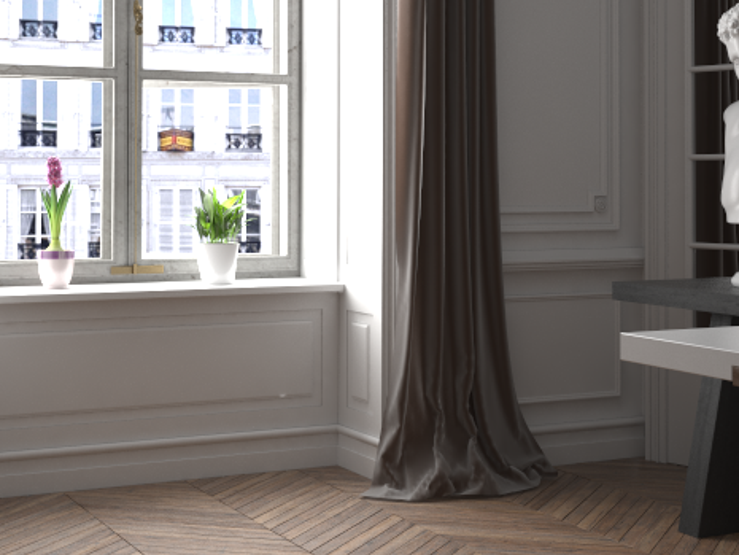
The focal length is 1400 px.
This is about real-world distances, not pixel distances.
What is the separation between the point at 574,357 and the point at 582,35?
1.24 meters

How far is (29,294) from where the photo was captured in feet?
15.7

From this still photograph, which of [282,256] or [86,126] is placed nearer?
[282,256]

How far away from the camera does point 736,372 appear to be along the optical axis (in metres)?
2.81

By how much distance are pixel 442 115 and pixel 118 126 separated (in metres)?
1.25

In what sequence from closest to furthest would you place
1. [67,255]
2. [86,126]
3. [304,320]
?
1. [67,255]
2. [304,320]
3. [86,126]

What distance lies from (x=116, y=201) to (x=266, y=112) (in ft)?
10.7

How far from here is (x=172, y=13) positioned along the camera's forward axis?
8247mm

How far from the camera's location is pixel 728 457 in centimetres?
441

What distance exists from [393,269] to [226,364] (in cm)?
72

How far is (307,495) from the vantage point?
4913mm

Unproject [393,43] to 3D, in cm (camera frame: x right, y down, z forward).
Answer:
(9, -84, 502)

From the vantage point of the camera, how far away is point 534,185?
17.6 feet

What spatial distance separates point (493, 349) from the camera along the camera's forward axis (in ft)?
17.0

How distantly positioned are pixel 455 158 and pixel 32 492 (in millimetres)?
1875

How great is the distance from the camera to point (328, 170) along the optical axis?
5427mm

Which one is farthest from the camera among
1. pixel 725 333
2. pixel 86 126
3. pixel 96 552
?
pixel 86 126

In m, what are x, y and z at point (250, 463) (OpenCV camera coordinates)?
(-0.44, 0.68, 5.25)

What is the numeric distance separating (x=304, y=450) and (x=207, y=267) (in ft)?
2.56

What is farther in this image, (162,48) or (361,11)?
(162,48)

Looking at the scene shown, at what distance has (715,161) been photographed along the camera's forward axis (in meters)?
5.27

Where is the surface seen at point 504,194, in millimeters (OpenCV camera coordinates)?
(509, -313, 5298)

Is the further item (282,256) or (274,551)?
(282,256)
